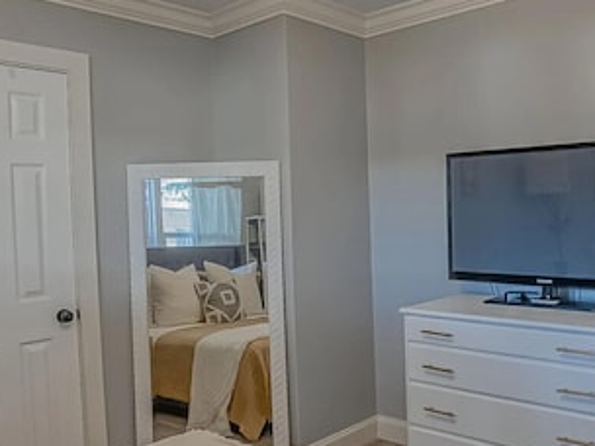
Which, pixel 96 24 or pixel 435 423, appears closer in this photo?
pixel 435 423

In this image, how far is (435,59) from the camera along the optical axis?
3.18 m

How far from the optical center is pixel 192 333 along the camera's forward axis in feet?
10.3

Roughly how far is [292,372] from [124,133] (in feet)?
4.87

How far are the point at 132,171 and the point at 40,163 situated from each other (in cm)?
42

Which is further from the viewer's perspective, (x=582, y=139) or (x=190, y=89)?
(x=190, y=89)

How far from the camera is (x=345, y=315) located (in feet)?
11.0

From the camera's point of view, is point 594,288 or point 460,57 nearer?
point 594,288

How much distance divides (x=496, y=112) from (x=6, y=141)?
227 centimetres

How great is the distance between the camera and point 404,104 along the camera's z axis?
3324 millimetres

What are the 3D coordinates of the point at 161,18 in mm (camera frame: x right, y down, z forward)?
(-694, -1070, 3268)

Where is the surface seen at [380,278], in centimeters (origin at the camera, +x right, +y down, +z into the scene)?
(50, 32, 347)

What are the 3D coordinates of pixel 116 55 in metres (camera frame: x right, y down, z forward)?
(-0.88, -0.83, 3.13)

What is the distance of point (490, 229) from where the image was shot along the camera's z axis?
8.91ft

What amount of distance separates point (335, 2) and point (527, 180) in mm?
1401

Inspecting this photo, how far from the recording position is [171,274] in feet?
10.2

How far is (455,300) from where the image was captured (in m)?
2.81

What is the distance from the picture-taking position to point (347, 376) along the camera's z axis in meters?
3.38

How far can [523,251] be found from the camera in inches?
103

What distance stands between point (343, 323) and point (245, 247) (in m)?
0.71

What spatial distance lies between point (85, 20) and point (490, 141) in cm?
206
